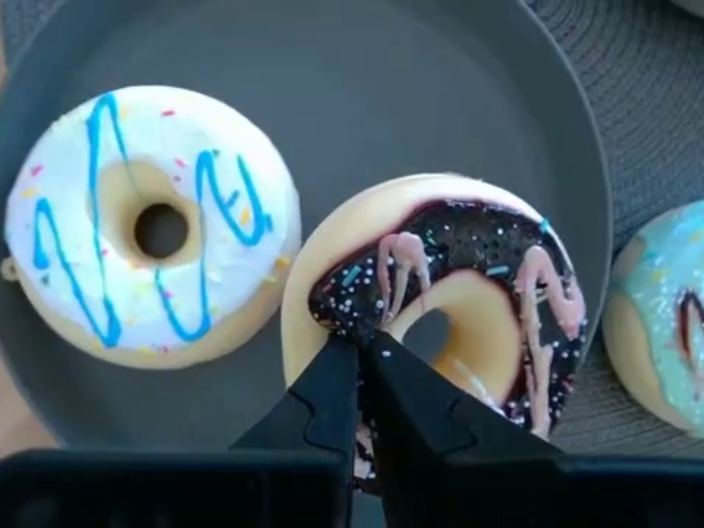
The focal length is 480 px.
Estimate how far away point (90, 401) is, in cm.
15.2
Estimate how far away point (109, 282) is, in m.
0.13
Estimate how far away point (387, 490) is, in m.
0.07
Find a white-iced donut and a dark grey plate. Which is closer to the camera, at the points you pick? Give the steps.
White-iced donut: pixel (153, 145), depth ≈ 13.0 cm
Dark grey plate: pixel (393, 88), depth ≈ 17.2 cm
Comparison: 13.0 < 17.2
Closer to the camera: white-iced donut
